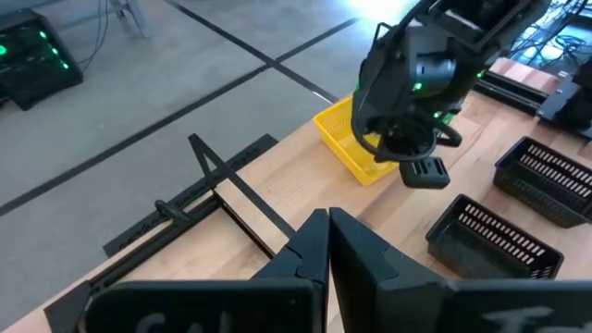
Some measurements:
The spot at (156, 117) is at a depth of 200 cm.
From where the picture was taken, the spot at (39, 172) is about 175 cm away.
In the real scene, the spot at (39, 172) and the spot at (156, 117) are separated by 73 cm, point to point.
